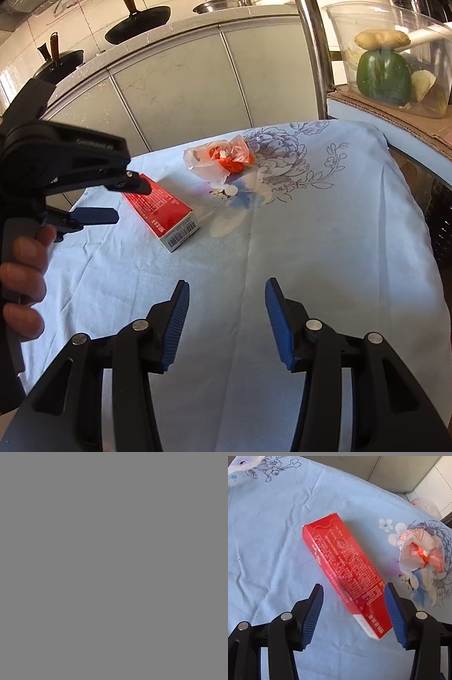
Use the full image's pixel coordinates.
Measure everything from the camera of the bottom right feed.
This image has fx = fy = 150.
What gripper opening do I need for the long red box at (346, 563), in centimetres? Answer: 4.5cm
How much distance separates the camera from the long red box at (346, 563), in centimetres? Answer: 14.7cm
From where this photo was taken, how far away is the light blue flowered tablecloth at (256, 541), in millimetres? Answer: 148mm
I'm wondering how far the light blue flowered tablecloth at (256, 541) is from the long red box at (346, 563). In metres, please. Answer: 0.105m
